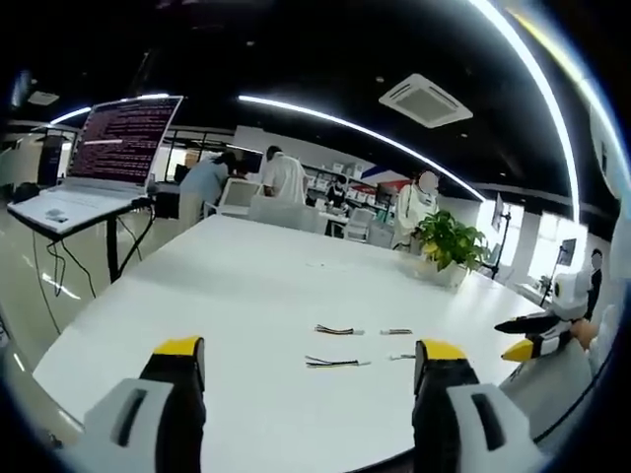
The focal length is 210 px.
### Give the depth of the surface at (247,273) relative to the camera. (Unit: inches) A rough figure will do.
approx. 20 in

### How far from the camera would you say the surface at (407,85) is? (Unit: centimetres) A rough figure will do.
approx. 174 cm

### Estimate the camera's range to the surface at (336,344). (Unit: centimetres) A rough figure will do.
approx. 31 cm

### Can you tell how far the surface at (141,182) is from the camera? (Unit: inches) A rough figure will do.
approx. 12 in

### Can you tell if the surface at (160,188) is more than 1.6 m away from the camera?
yep

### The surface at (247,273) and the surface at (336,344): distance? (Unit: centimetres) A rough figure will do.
approx. 29 cm

